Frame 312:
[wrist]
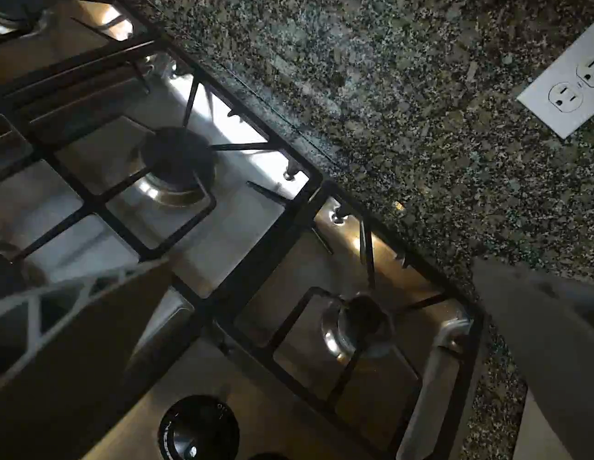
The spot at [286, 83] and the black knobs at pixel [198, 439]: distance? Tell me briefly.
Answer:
My estimate is 17.0 inches.
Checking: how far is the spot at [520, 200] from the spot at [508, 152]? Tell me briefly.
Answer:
Roughly 2.6 inches.
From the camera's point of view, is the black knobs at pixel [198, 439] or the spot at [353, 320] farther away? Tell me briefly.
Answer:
The spot at [353, 320] sits farther back.
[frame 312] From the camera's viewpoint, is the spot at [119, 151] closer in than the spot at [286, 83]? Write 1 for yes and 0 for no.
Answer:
1
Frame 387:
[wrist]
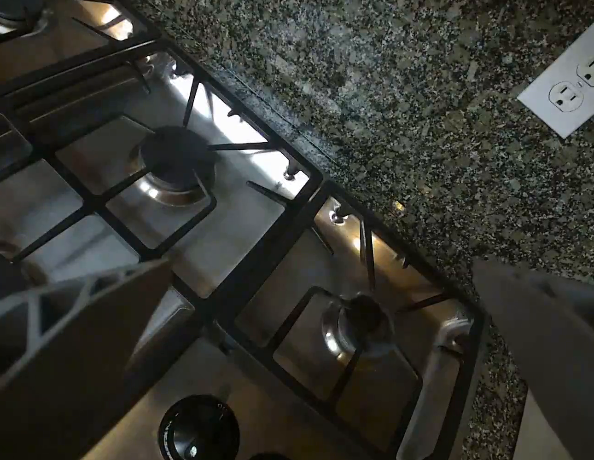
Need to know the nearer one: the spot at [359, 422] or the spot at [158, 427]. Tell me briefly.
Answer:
The spot at [158, 427] is closer to the camera.
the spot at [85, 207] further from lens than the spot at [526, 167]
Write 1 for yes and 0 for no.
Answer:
0
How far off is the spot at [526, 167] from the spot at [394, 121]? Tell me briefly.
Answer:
That's roughly 6.6 inches.
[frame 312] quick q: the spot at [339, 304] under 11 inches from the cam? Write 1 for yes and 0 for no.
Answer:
0
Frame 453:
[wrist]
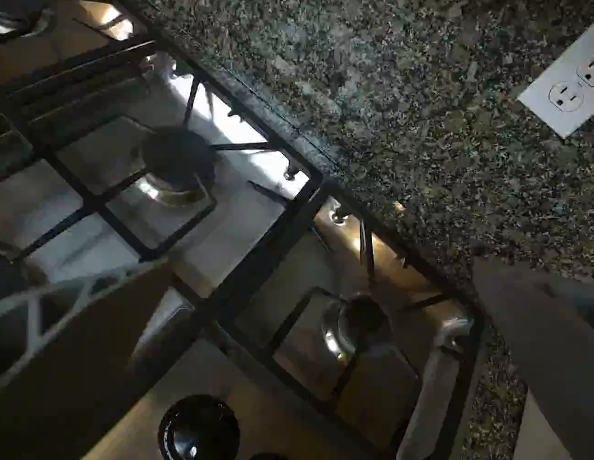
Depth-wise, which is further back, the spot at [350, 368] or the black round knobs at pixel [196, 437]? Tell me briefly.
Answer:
The spot at [350, 368] is more distant.
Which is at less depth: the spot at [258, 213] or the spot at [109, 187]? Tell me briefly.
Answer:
The spot at [109, 187] is closer to the camera.
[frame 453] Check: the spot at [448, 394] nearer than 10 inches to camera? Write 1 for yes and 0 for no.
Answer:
0
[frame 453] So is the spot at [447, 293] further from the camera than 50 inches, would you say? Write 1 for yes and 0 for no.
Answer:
0
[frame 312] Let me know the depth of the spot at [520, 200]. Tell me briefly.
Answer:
The depth is 20.5 inches.
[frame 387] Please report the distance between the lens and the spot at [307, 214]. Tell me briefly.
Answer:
I'd estimate 20.9 inches.
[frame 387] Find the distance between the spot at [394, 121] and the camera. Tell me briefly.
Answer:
Somewhere near 21.6 inches.
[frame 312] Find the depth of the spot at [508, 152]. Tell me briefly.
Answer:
19.4 inches.
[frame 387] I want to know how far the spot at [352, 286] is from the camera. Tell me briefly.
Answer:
Roughly 20.8 inches.
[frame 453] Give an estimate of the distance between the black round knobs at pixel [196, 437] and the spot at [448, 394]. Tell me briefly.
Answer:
Around 10.9 inches.
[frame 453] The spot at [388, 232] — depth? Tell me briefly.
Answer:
The depth is 22.5 inches.
